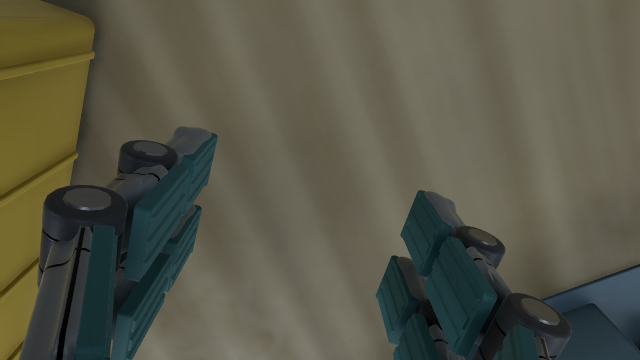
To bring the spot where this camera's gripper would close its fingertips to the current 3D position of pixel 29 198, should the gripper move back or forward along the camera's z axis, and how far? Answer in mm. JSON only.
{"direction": "forward", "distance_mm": 71}

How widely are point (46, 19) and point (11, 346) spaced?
18.4 cm

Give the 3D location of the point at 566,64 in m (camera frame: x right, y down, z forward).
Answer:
(0.138, -0.065, 0.249)

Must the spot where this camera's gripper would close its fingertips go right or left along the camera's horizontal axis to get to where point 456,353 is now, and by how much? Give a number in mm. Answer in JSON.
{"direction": "right", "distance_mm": 39}

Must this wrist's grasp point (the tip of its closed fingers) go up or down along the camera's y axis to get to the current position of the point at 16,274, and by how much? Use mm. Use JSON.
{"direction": "down", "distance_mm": 28}

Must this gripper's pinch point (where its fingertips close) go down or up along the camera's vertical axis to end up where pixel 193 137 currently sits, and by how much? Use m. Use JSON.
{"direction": "up", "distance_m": 0.034}

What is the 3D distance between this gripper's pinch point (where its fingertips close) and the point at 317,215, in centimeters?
13.2

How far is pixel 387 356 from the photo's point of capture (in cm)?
32.1

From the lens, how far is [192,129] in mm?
143

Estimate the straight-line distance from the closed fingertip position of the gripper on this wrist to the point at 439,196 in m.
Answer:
0.050

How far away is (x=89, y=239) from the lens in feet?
0.258

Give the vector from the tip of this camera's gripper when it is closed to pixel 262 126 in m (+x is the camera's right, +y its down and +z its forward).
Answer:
(-0.027, -0.052, 0.111)

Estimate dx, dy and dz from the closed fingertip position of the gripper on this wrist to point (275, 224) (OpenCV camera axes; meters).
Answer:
(-0.022, 0.007, 0.134)

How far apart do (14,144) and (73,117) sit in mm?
54

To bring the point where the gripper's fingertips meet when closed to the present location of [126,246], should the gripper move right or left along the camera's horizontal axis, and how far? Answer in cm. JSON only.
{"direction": "left", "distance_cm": 4.0}

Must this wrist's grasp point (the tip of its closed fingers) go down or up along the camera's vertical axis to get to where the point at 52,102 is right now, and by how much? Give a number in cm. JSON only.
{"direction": "up", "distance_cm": 5.8}

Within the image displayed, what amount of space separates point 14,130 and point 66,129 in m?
0.051

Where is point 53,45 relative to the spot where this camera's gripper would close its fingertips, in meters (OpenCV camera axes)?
(-0.112, -0.081, 0.049)

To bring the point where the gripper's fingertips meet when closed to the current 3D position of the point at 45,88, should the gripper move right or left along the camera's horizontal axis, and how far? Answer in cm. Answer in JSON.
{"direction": "left", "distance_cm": 11.8}

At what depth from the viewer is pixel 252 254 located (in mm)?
289
